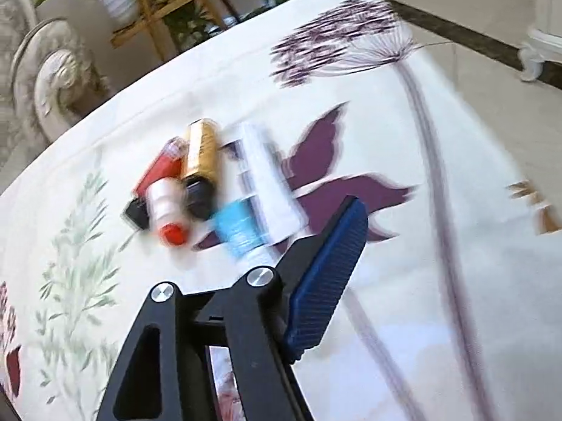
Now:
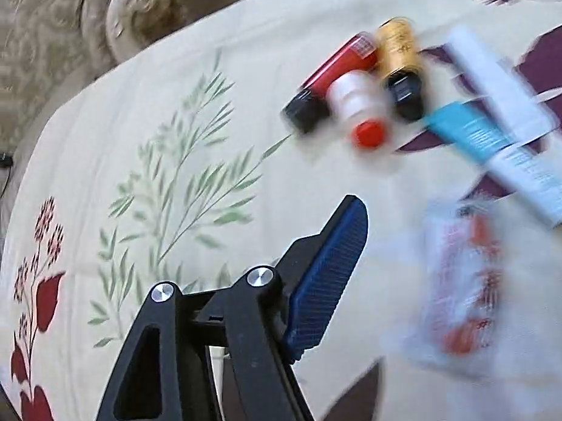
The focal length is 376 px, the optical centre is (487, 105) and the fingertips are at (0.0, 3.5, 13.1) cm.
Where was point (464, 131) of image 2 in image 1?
[233, 232]
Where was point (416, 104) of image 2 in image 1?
[206, 205]
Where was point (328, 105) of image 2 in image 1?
[147, 209]
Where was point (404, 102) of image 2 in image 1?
[192, 206]
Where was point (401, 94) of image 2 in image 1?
[190, 199]
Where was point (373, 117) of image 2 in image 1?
[173, 221]
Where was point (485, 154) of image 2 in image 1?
[240, 254]
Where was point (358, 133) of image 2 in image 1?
[165, 235]
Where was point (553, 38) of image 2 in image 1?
[323, 124]
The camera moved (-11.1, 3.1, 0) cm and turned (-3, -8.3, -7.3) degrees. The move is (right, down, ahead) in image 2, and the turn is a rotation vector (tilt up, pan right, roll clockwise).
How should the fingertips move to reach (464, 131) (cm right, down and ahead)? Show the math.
Same point in image 1: (233, 232)
Lens distortion: too large to triangulate
Depth ≈ 18.2 cm
Right of the camera = (x - centre x) · depth / focal length = (464 - 487) · 18.2 / 376 = -1.1 cm
Down from the camera = (y - centre y) · depth / focal length = (131 - 105) · 18.2 / 376 = 1.3 cm
Offset = (right, down, depth) - fingertips = (-1.1, 1.3, 18.2) - (0.0, 3.5, 13.1) = (-1.1, -2.2, 5.1) cm
Between the fingers? no
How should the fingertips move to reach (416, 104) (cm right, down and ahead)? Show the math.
Same point in image 1: (206, 205)
Lens distortion: too large to triangulate
Depth ≈ 19.2 cm
Right of the camera = (x - centre x) · depth / focal length = (416 - 487) · 19.2 / 376 = -3.6 cm
Down from the camera = (y - centre y) · depth / focal length = (104 - 105) · 19.2 / 376 = -0.1 cm
Offset = (right, down, depth) - fingertips = (-3.6, -0.1, 19.2) - (0.0, 3.5, 13.1) = (-3.6, -3.6, 6.1) cm
Between the fingers? no
